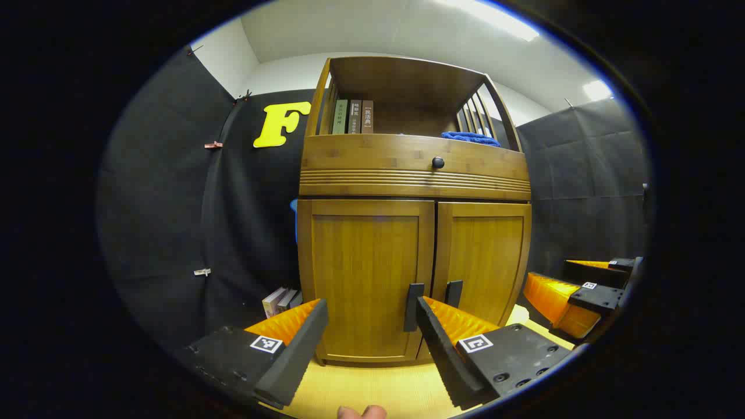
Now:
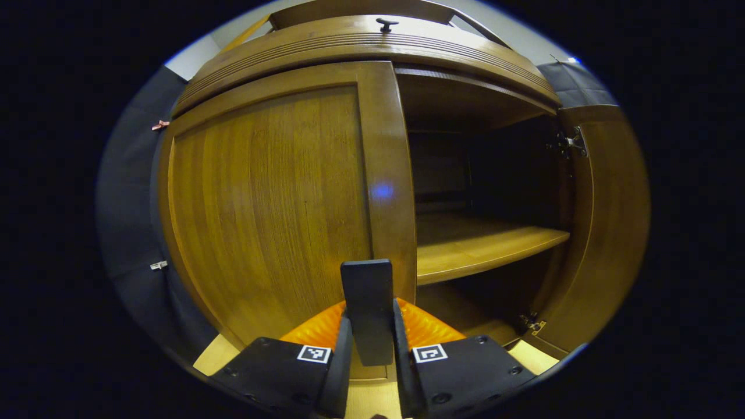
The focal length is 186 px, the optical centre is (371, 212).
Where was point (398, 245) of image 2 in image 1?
[424, 279]
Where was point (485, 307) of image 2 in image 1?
hidden
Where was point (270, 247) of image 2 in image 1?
[376, 277]
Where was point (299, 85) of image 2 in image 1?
[395, 213]
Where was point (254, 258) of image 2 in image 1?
[366, 282]
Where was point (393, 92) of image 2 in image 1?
[431, 221]
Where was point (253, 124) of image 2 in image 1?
[373, 228]
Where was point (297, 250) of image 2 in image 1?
[387, 279]
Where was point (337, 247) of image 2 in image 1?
[403, 278]
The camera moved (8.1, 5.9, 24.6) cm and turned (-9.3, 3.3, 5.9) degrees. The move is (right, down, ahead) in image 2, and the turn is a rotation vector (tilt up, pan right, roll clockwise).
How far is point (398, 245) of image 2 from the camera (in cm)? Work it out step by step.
Match in image 1: (424, 279)
Lens distortion: too large to triangulate
Depth by eye ≈ 13.6 cm
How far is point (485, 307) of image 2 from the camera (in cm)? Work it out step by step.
Match in image 1: hidden, so can't triangulate
Depth by eye ≈ 35.1 cm
